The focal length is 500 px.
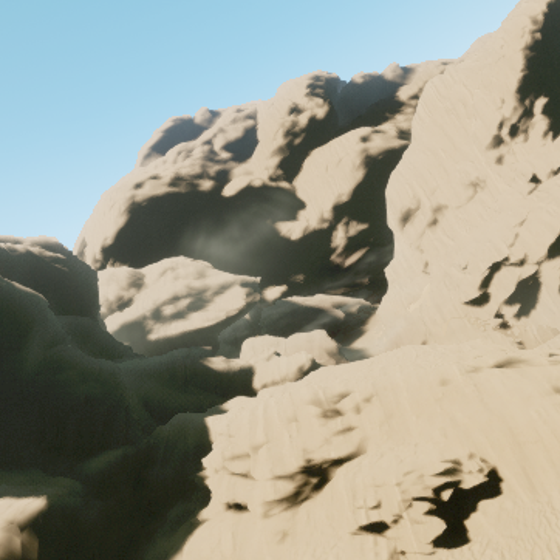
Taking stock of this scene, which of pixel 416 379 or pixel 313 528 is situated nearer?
pixel 313 528

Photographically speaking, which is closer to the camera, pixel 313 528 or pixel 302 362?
pixel 313 528

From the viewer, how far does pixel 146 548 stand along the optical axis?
29.1 m

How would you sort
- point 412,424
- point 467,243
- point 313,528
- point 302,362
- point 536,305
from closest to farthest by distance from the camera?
point 313,528, point 412,424, point 302,362, point 536,305, point 467,243

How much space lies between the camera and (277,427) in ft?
95.1

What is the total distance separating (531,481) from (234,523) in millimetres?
13507

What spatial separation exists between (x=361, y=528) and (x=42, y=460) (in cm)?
2215

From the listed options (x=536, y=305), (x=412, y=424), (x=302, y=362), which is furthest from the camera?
(x=536, y=305)

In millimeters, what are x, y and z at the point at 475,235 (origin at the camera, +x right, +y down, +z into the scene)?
(26282, -6363, 66514)

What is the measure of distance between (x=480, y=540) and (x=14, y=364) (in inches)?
1278

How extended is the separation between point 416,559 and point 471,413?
6.67 m

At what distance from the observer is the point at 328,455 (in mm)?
26017

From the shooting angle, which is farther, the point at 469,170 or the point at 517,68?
the point at 469,170

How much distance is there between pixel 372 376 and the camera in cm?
3262

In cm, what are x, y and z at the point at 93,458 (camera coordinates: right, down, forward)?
(-1191, 1102, 3376)

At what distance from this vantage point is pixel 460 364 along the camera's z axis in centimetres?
2665

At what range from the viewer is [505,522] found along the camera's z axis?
64.8 feet

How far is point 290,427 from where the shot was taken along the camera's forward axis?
94.3 feet

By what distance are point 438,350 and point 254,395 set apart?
2024cm

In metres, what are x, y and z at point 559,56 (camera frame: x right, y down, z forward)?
(35.15, -28.26, 58.74)

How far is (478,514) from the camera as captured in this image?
68.4 feet

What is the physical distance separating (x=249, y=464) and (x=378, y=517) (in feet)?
27.0

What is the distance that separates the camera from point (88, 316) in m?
60.3
